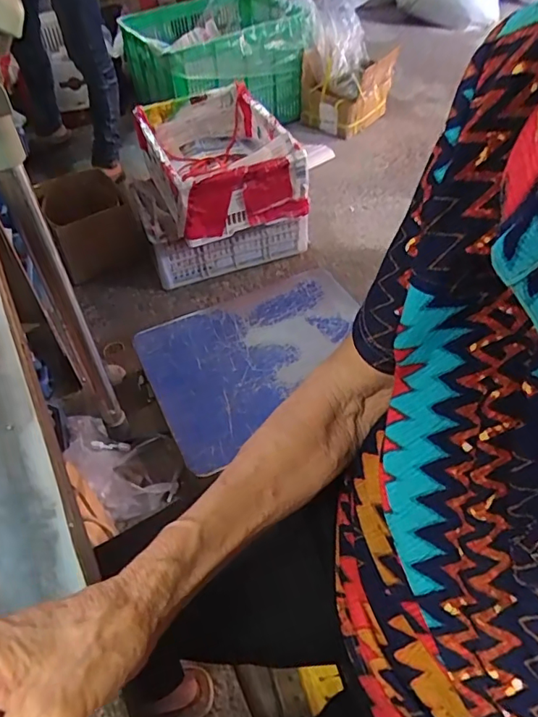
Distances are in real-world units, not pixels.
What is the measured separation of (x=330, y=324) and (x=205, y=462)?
16.93 inches

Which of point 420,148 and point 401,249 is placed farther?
point 420,148

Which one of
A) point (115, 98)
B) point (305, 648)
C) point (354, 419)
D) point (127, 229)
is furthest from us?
point (115, 98)

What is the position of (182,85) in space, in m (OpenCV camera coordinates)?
(-0.281, -0.881, 1.651)

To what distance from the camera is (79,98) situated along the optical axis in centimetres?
221.3

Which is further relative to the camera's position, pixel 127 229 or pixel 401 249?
pixel 127 229

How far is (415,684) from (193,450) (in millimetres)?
714

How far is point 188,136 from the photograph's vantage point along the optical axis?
1.475 metres

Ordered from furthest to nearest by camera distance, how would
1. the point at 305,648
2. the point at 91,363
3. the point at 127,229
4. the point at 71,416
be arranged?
the point at 127,229 → the point at 71,416 → the point at 91,363 → the point at 305,648

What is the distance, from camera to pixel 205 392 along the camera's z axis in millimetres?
1062

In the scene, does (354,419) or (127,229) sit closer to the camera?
(354,419)

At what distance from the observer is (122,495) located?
1004mm

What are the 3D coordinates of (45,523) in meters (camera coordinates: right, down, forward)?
(-0.139, 0.102, 0.312)

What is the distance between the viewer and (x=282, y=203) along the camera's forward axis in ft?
4.258

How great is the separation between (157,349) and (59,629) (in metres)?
0.969

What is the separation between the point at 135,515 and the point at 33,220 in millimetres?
591

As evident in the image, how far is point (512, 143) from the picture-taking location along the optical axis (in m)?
0.224

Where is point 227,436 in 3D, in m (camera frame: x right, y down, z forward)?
(-0.082, 0.151, 1.000)

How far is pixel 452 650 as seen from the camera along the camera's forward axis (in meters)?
0.269

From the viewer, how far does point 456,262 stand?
24.6cm

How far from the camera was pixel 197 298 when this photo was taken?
1448 mm

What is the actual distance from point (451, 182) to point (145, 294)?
1320 mm

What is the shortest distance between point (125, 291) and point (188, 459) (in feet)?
2.392
